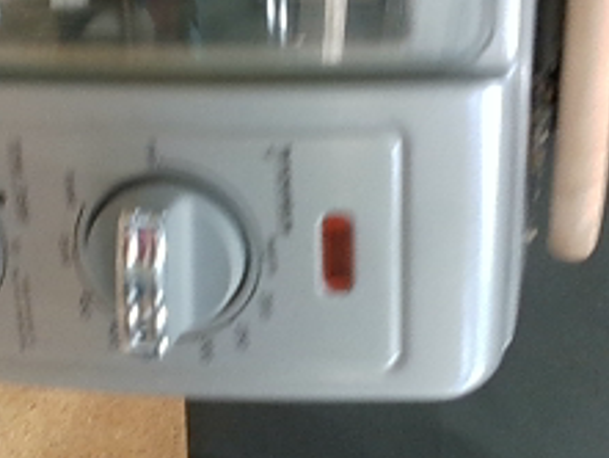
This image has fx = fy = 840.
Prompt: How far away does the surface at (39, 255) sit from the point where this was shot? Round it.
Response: 20 centimeters

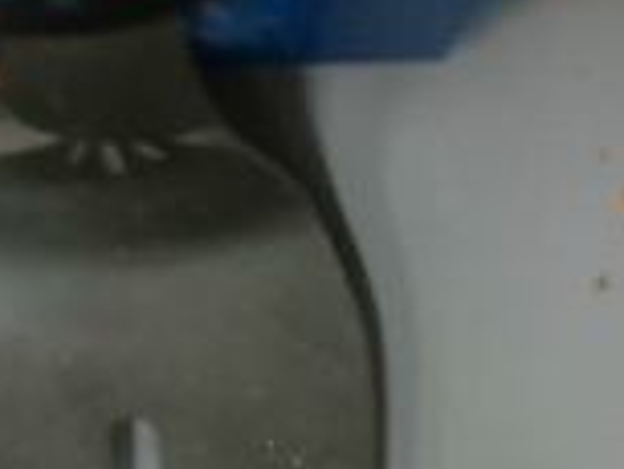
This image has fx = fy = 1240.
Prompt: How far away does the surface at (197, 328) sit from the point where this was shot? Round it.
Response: 10 centimeters

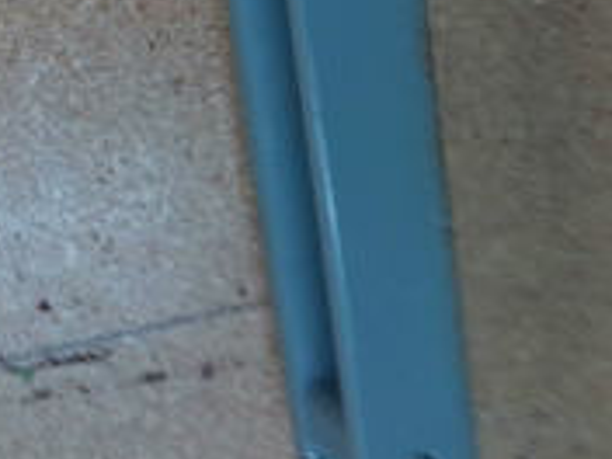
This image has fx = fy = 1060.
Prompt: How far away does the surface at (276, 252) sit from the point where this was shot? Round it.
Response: 22 centimeters

